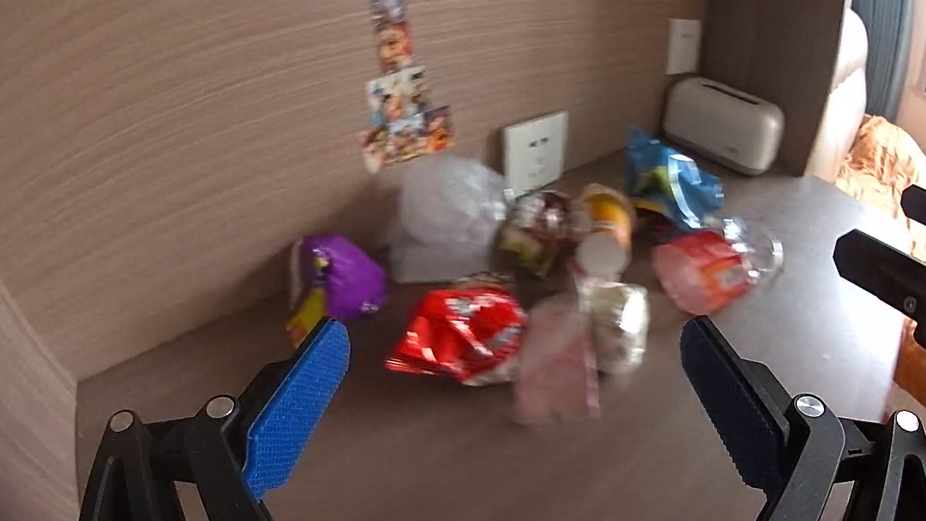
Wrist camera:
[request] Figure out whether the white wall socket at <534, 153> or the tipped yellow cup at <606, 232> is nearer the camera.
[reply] the tipped yellow cup
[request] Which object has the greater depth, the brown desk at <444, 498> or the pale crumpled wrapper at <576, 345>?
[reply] the pale crumpled wrapper
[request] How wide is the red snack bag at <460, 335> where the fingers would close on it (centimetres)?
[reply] 6.6 centimetres
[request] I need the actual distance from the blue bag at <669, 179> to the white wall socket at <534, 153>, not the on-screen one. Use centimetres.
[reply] 15.0 centimetres
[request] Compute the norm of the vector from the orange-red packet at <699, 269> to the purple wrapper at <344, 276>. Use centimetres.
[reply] 25.8 centimetres
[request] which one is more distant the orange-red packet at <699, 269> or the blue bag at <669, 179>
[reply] the blue bag
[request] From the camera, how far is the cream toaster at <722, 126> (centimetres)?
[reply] 50.1 centimetres
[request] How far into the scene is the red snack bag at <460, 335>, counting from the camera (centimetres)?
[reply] 22.9 centimetres
